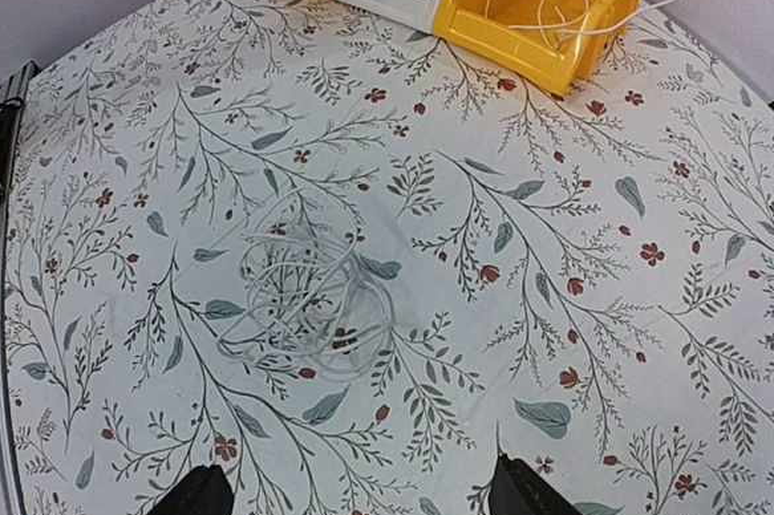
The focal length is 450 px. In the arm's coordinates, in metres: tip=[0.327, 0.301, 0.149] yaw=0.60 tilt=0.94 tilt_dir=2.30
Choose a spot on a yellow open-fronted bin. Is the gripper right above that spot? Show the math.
Yellow open-fronted bin: pixel (518, 47)
Where the gripper would land: (405, 480)
Gap right in the image ≈ 0.108 m
Gap up in the image ≈ 0.270 m
Image right, in the arm's axes = (cos(yaw), sin(yaw)) = (cos(0.60), sin(0.60)) = (0.825, 0.565)
Image up, in the arm's axes = (-sin(yaw), cos(yaw)) = (-0.565, 0.825)
Move = gap right × image right + gap up × image up = 0.108 × (0.825, 0.565) + 0.270 × (-0.565, 0.825) = (-0.063, 0.284) m
Goal = tip + move = (0.327, 0.301) + (-0.063, 0.284) = (0.264, 0.585) m
Length of the move = √((-0.063)² + 0.284²) = 0.291 m
Lined up (within 0.02 m)? 0.291 ≥ 0.02, so no
